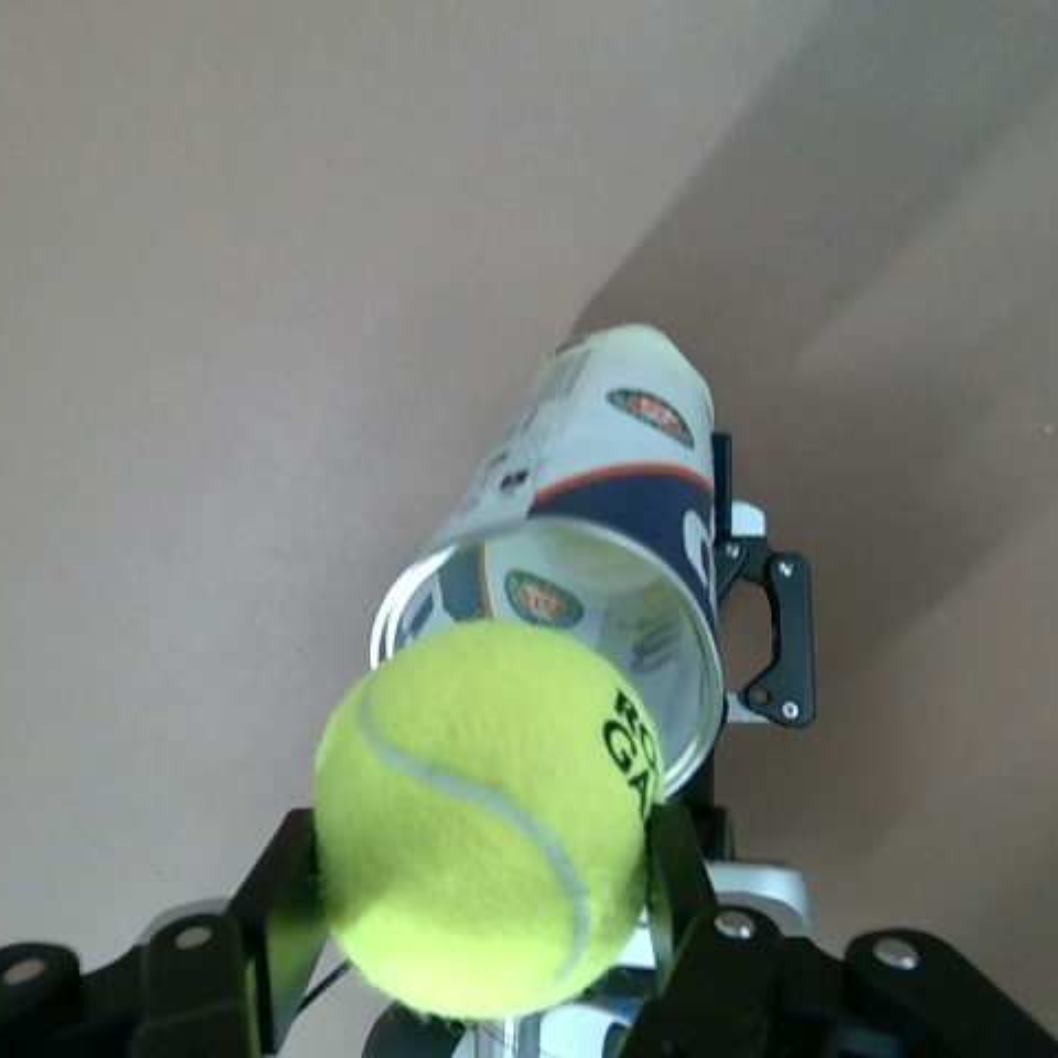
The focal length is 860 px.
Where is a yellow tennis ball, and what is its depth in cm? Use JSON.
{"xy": [486, 816], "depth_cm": 12.4}
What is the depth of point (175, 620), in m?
0.43
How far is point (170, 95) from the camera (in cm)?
32.5
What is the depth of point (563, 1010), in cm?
22.4
